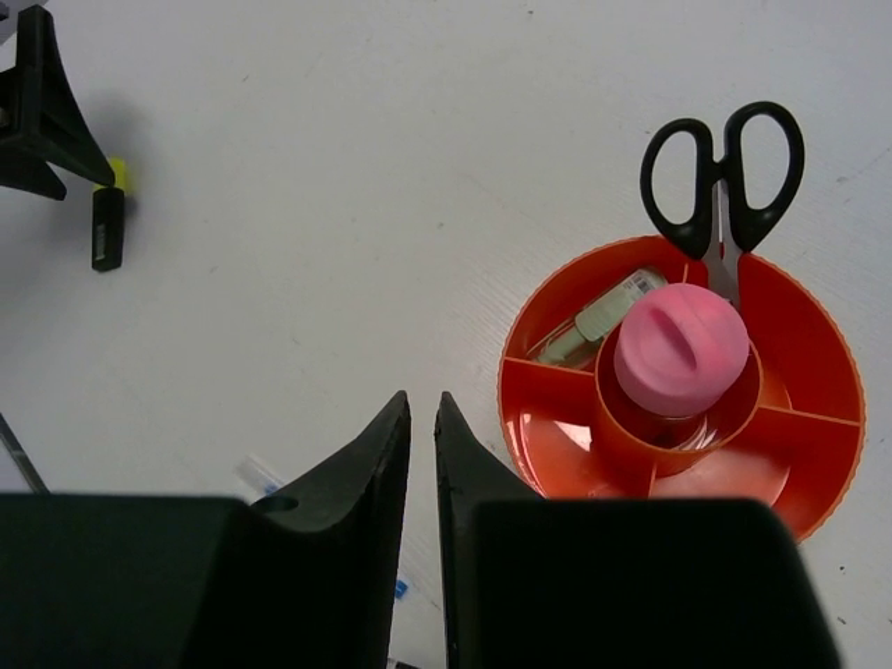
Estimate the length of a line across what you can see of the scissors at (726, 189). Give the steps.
True span ≈ 6.4 cm
Edges: (646, 149), (780, 217)
Apparent span = √((780 - 646)² + (217 - 149)²) = 150 px
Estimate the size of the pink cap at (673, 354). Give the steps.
True span ≈ 4.5 cm
Edges: (633, 399), (723, 300)
Apparent span = √((723 - 633)² + (399 - 300)²) = 134 px
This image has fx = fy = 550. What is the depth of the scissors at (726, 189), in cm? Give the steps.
Depth = focal length · true span / apparent span = 550 · 6.4 / 150 = 23.5 cm
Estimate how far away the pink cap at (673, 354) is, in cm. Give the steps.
Depth = focal length · true span / apparent span = 550 · 4.5 / 134 = 18.5 cm
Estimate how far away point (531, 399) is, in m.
0.285
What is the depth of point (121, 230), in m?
0.467
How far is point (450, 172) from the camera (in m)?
0.411
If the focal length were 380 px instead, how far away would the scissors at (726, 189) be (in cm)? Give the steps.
Depth = focal length · true span / apparent span = 380 · 6.4 / 150 = 16.2 cm
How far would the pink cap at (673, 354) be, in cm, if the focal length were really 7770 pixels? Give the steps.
Depth = focal length · true span / apparent span = 7770 · 4.5 / 134 = 260.9 cm
